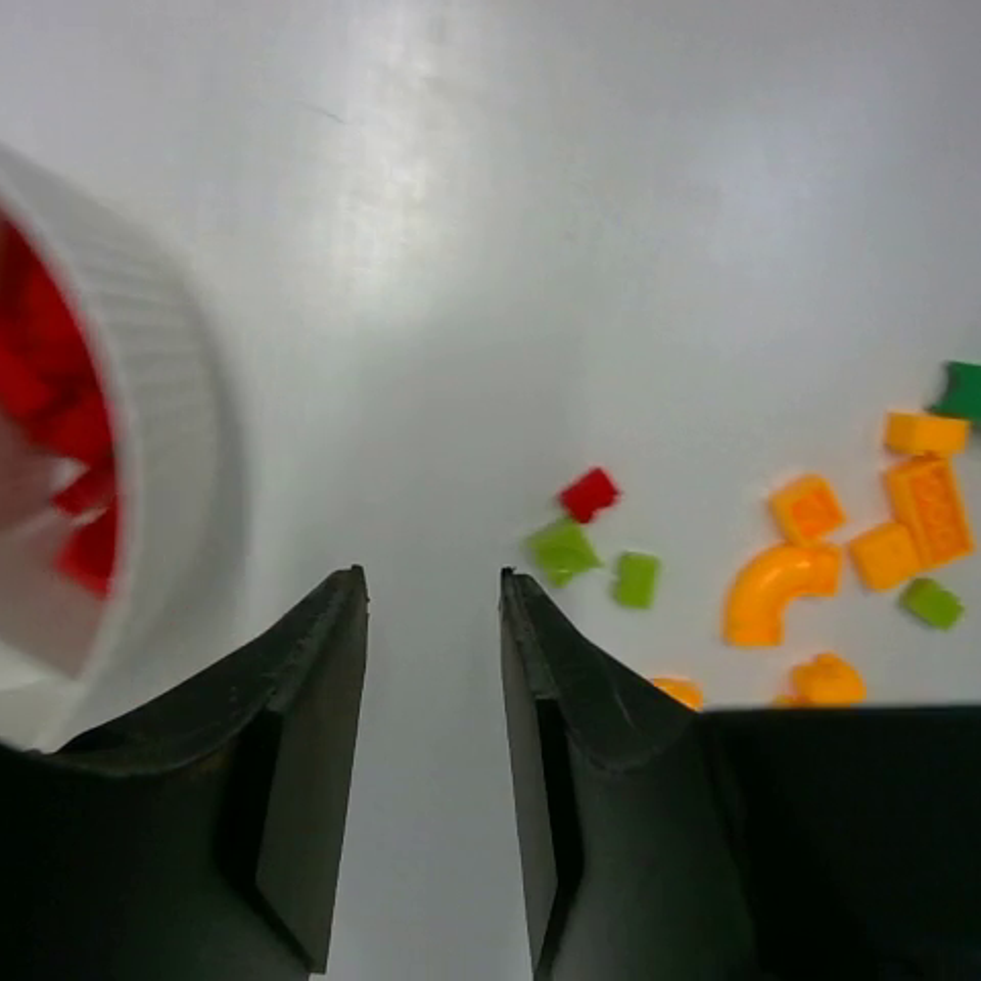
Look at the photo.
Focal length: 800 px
If the robot picked up the smaller green lego seen at x=561, y=546, would it need to carry it left or right to reach the orange lego seen at x=928, y=505? Answer: right
width of the orange lego seen at x=928, y=505 more than 0.04 metres? Yes or no? Answer: No.
